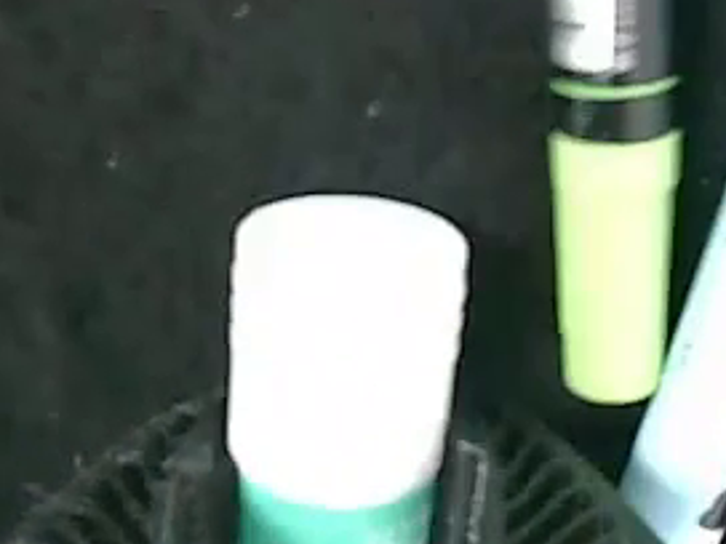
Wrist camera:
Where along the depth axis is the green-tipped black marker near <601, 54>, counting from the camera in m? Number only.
0.101
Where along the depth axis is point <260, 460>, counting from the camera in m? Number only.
0.114
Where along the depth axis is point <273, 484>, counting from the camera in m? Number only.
0.114
